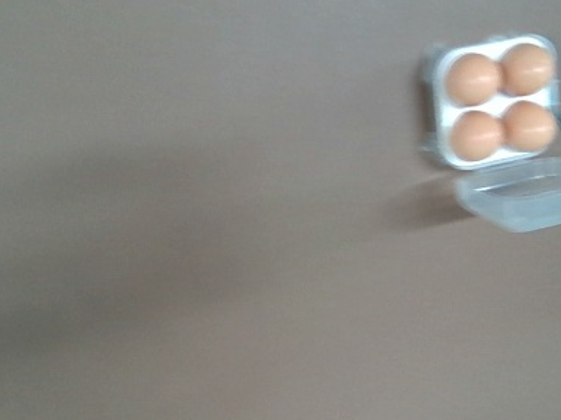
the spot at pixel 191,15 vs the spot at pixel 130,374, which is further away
spot at pixel 130,374
